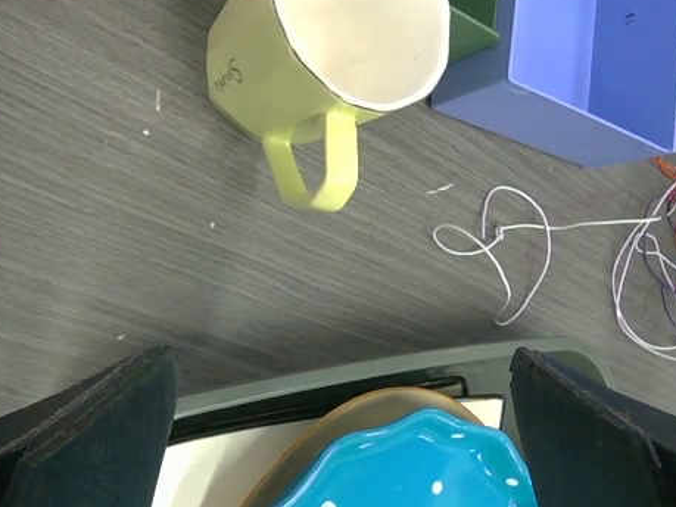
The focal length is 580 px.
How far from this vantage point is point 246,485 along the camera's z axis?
0.893 ft

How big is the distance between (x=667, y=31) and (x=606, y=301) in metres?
0.208

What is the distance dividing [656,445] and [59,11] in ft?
0.972

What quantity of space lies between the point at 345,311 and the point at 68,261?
15.2cm

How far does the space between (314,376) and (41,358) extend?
0.405 ft

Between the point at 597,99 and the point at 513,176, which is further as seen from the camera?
the point at 597,99

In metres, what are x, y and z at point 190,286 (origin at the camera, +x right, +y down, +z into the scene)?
(-0.075, 0.017, 0.298)

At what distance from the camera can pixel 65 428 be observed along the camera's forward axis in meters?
0.091

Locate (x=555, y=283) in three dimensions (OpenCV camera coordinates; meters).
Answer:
(0.169, 0.023, 0.442)

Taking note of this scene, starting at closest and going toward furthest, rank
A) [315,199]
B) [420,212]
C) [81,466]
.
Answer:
1. [81,466]
2. [315,199]
3. [420,212]

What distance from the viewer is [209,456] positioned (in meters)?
0.263

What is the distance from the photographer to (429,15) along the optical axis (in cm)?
24.6

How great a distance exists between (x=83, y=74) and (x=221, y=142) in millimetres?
71

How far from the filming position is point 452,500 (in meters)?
0.295

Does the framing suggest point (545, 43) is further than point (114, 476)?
Yes

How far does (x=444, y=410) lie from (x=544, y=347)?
0.281ft

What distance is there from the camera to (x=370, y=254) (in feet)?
1.167

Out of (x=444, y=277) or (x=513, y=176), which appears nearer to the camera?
(x=444, y=277)

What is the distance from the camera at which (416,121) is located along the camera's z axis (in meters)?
0.379

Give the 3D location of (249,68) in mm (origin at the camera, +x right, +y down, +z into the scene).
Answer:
(-36, -76, 243)

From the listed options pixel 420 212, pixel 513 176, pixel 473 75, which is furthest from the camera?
pixel 513 176

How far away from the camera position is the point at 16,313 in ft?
0.847

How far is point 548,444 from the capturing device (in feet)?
0.387
